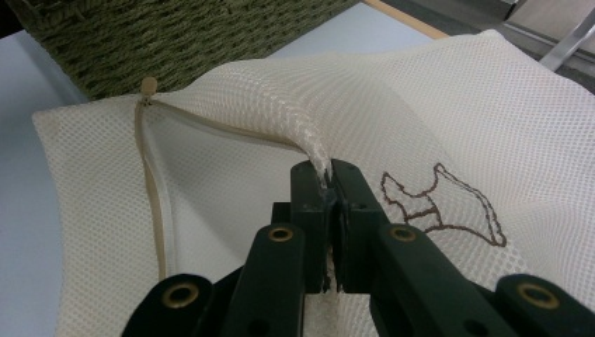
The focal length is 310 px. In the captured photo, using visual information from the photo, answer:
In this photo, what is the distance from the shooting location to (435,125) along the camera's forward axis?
11.29 inches

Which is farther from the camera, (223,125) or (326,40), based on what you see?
(326,40)

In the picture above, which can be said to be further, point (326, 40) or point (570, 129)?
point (326, 40)

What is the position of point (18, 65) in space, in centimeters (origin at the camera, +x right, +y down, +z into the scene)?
(-32.7, -12.1, 35.8)

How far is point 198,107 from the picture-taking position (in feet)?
0.604

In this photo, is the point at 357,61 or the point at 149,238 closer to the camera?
the point at 149,238

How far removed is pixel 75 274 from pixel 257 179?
0.454 feet

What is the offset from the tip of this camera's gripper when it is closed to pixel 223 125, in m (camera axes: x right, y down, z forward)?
(-0.051, -0.031, 0.063)

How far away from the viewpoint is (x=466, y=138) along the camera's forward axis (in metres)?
0.279

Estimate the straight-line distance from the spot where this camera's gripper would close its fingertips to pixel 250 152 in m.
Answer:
0.135

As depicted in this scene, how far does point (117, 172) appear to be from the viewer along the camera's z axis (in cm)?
21.5

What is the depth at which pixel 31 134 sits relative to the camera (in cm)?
30.4

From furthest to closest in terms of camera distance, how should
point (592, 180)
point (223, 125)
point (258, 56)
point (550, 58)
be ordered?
point (550, 58) > point (258, 56) > point (592, 180) > point (223, 125)

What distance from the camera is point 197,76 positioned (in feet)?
0.993

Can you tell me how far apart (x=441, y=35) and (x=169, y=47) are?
308mm

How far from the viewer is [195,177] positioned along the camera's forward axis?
9.25 inches

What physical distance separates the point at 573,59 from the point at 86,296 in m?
1.748

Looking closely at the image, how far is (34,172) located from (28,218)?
4.8 cm

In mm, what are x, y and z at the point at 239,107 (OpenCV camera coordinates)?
(-30, -32, 161)

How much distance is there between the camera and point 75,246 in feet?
0.668

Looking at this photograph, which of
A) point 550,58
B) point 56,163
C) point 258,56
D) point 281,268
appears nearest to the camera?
point 281,268

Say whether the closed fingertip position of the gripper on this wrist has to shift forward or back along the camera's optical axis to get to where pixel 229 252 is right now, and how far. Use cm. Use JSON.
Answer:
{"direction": "forward", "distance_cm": 11.6}

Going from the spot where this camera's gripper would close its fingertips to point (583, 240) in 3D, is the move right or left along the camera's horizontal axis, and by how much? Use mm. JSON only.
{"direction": "right", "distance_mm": 205}

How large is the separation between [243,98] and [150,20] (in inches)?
5.83

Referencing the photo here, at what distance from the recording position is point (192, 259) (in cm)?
22.4

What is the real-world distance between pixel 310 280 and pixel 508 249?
119mm

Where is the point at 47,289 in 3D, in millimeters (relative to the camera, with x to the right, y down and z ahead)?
(-187, 91, 226)
